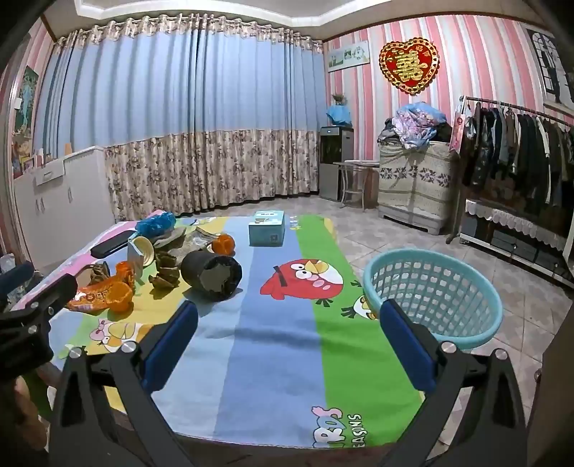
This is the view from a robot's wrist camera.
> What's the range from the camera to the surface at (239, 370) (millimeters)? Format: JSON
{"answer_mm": 185}
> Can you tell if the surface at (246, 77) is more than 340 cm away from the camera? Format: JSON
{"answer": false}
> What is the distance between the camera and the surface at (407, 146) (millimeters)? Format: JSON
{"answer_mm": 1687}
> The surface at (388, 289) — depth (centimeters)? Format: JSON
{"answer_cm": 39.9}
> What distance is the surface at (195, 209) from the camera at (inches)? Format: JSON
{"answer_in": 96.6}
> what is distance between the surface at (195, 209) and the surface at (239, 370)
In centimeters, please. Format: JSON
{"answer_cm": 254.1}
